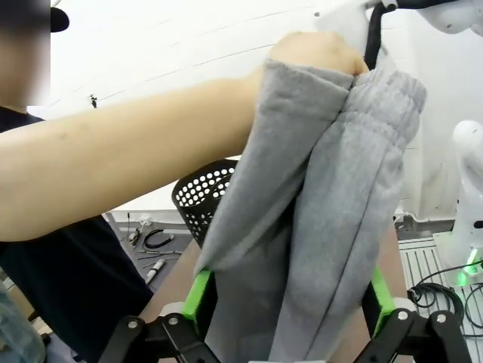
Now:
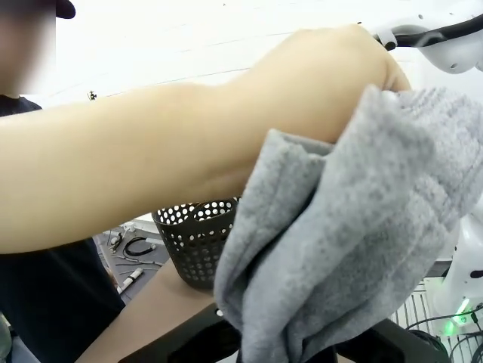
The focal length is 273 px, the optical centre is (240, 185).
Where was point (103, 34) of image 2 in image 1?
[95, 38]
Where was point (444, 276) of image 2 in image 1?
[451, 230]
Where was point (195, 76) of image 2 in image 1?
[192, 65]
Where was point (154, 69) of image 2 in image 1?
[150, 65]
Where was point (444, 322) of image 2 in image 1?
[456, 273]
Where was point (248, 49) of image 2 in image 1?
[240, 33]
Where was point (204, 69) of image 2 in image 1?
[199, 58]
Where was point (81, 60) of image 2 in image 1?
[76, 66]
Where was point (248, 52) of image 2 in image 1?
[240, 36]
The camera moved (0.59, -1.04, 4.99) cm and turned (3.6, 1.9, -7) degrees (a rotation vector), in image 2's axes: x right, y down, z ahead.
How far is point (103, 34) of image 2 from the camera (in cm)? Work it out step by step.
Same point in image 1: (95, 38)
Lens distortion: too large to triangulate
Depth ≈ 178.2 cm
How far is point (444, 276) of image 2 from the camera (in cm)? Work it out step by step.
Same point in image 1: (451, 230)
Lens distortion: too large to triangulate
Depth ≈ 63.9 cm
